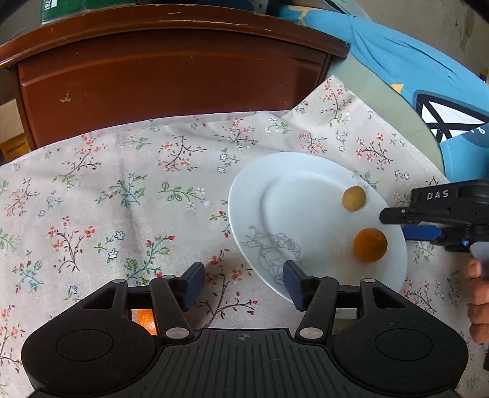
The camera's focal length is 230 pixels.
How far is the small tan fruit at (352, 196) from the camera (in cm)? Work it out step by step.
True size ~ 2.8 cm
Edges: (349, 187), (358, 210)
Apparent size = sqrt((358 - 349)**2 + (210 - 187)**2) = 25 px
Depth = focal length * true size / apparent size = 230 * 2.8 / 25 = 25.8 cm
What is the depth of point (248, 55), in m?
0.250
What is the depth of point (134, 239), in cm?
17.5
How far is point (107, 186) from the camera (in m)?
0.203
